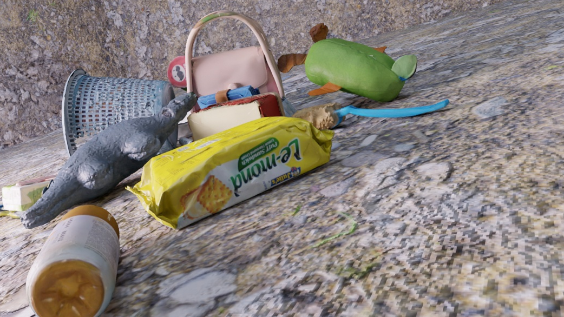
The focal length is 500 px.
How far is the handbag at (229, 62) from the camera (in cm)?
97.3
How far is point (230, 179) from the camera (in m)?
0.61
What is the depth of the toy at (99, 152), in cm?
83.6
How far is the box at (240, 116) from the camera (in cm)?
84.9
